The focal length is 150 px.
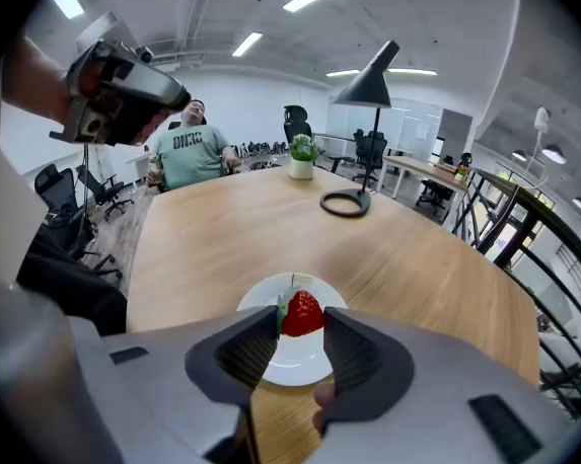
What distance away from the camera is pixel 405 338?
0.050m

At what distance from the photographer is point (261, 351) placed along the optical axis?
3.22 inches

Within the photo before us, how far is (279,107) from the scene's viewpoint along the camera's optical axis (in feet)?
15.046

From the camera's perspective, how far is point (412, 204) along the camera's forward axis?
222.5 centimetres

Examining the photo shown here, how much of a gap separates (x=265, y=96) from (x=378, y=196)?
5.873 metres

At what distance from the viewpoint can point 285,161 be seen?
4316 millimetres

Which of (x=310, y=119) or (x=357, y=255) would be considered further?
(x=310, y=119)

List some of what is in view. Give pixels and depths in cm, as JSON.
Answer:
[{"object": "small white plate", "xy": [258, 294], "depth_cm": 21.0}, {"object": "red strawberry", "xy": [303, 313], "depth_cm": 10.1}]

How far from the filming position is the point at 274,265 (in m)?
0.265

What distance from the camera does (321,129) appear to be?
562.2cm

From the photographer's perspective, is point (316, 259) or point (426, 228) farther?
point (426, 228)

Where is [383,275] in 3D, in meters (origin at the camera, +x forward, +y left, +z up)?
(0.245, -0.171, -0.080)

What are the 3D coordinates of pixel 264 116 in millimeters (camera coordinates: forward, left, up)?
(4525, 960, 3987)

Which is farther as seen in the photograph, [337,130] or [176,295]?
[337,130]

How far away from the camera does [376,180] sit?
2.880 meters

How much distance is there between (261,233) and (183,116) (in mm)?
1395

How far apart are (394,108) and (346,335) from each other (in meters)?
5.925

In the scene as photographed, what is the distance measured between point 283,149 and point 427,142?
15.931 feet
